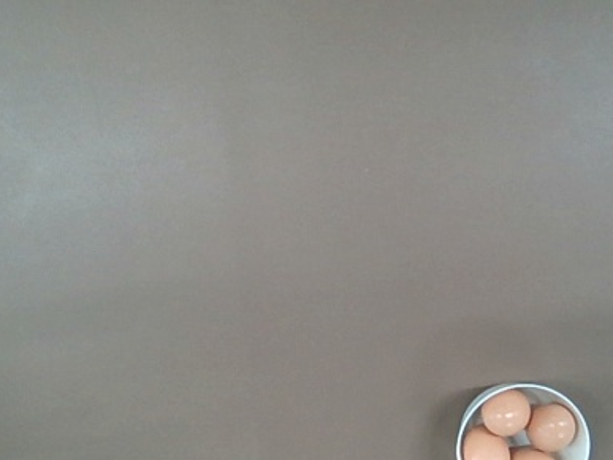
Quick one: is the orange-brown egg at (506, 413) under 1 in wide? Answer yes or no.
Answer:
no
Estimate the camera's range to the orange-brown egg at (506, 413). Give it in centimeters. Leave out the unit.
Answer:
52.7
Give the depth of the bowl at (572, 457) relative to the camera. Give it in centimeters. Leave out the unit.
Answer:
53.9
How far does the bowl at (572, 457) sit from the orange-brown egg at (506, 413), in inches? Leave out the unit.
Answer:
3.0
